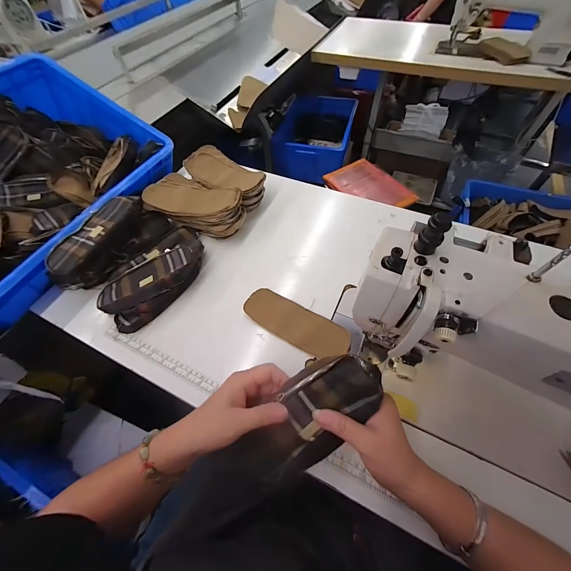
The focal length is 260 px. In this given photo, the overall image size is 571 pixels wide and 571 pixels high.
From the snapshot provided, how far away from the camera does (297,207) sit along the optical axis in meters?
0.600

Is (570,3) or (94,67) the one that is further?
(94,67)

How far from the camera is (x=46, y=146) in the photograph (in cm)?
59.2

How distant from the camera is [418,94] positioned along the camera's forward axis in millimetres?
1843

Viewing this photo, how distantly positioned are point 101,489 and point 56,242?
1.333 ft

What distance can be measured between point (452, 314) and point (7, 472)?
29.25 inches

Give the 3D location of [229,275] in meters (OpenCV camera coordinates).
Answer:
(-0.107, -0.021, 0.498)

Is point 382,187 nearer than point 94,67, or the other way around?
point 382,187

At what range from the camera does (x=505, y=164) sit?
3.960ft

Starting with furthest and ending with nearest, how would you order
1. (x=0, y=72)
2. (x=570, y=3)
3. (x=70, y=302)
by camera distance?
(x=570, y=3) > (x=0, y=72) > (x=70, y=302)

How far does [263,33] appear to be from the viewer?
119.5 centimetres

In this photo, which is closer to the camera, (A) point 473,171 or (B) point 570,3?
(B) point 570,3

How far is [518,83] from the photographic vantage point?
1.006 m

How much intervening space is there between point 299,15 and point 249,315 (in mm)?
1716

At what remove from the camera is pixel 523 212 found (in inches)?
40.17

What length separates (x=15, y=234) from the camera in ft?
1.745

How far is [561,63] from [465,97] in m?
0.342

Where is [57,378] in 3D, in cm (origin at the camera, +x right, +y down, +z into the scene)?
(-63.5, 25.7, 72.9)

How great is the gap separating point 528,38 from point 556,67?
0.145 metres

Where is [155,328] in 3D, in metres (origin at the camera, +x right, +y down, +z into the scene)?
(-0.226, 0.074, 0.454)

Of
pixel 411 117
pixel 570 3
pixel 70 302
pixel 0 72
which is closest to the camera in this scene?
pixel 70 302

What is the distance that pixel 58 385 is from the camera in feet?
2.411

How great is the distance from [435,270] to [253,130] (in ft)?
4.130
